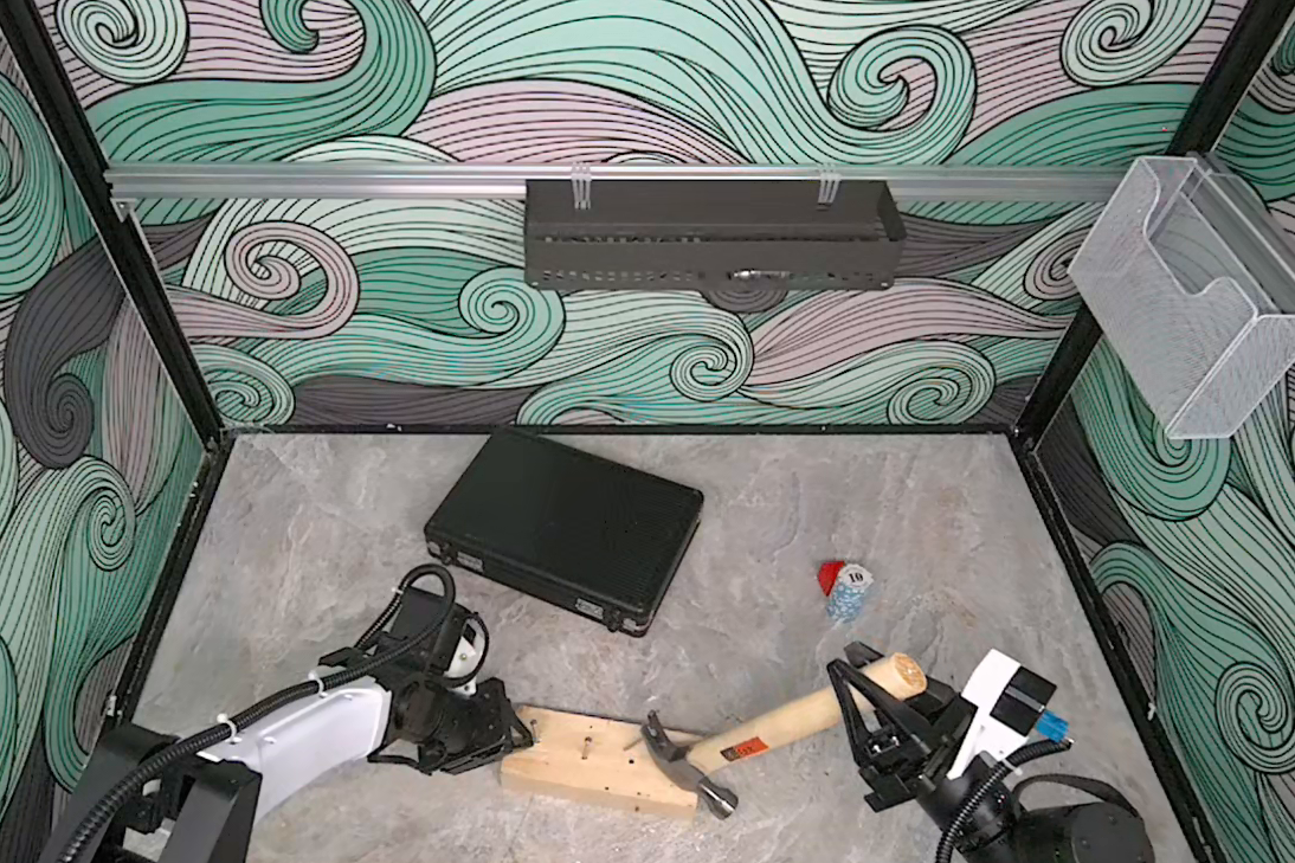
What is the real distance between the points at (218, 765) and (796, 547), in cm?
79.7
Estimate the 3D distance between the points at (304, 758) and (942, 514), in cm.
89.0
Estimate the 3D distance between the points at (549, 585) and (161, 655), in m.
0.461
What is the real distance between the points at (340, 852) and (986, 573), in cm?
82.5
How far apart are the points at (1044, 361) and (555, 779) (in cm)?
87.5
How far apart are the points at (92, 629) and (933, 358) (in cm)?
112.1
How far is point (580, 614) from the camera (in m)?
1.017
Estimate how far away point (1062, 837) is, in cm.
53.3
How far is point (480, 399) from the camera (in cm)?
123.5
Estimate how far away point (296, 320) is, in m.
1.140
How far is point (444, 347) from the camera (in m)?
1.176
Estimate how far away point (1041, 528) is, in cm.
112.5
